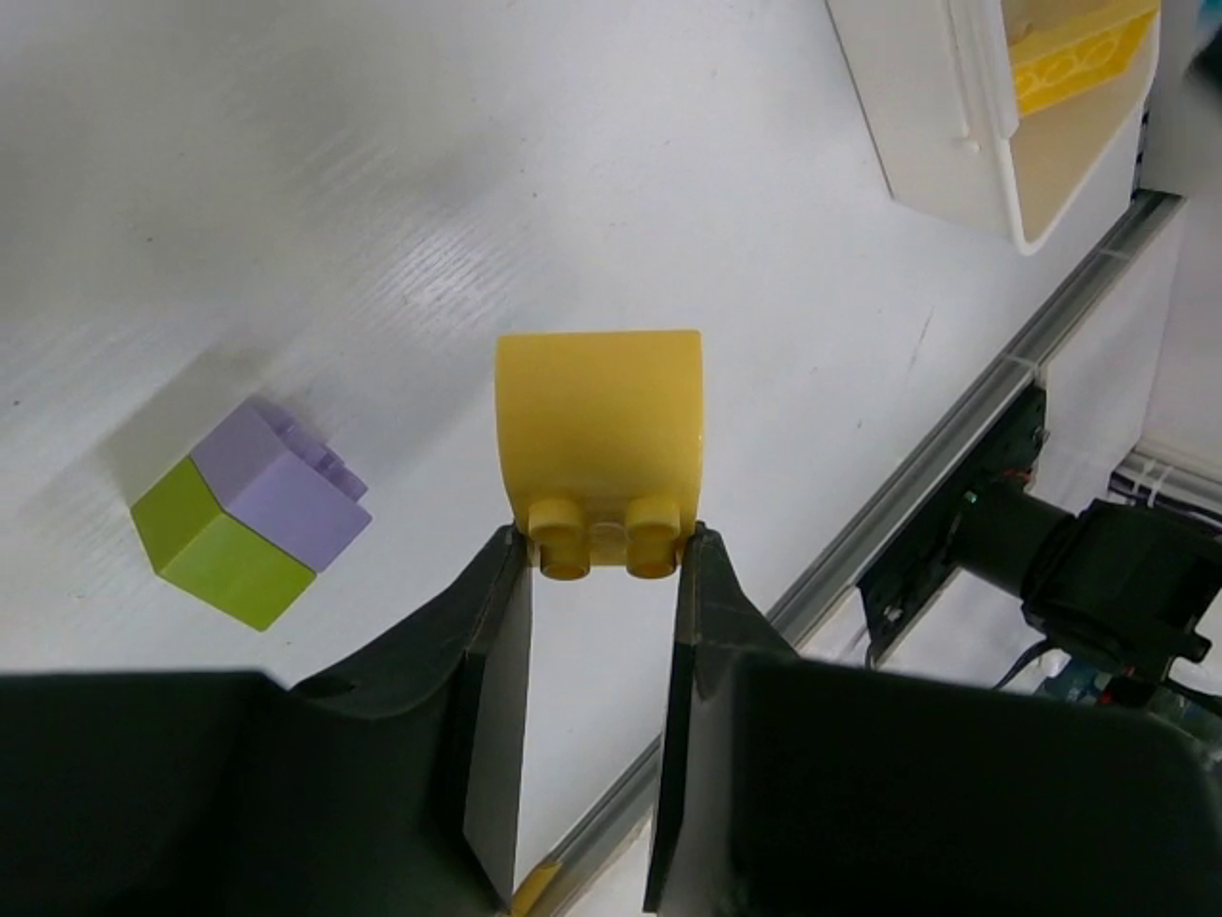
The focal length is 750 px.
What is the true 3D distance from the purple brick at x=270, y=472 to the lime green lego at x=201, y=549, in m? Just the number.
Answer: 0.022
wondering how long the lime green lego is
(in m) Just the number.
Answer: 0.042
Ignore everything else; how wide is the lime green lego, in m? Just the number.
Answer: 0.019
